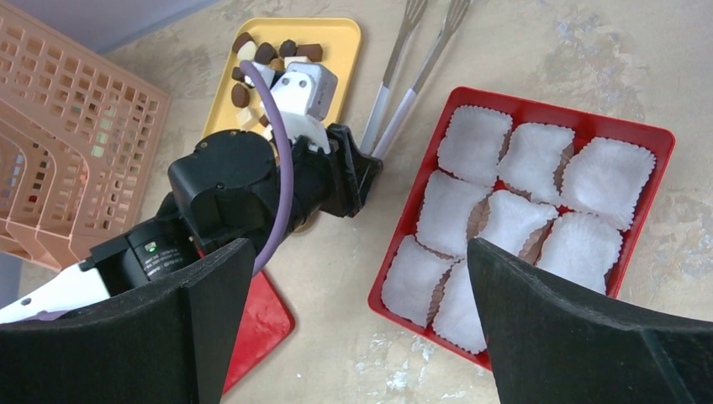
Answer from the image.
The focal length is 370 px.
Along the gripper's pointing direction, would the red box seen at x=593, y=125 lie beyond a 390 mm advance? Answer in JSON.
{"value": false}
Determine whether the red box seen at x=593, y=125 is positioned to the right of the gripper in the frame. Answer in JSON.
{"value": true}
